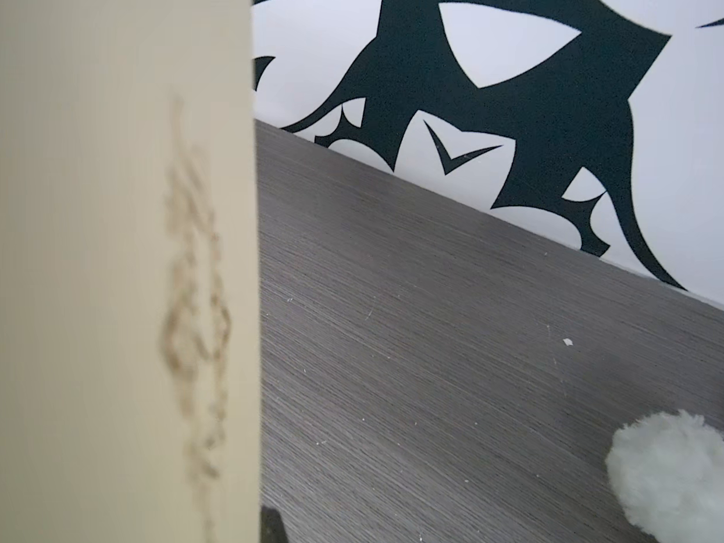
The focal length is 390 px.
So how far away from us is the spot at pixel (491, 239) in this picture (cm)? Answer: 48.3 cm
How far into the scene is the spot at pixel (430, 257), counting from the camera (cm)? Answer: 45.9 cm
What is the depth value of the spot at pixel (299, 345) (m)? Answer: 0.378 m
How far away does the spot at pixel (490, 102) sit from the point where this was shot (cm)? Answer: 45.7 cm
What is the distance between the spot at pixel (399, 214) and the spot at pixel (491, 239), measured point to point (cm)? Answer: 10.2 cm
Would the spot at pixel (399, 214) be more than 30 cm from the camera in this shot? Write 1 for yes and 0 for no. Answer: 1
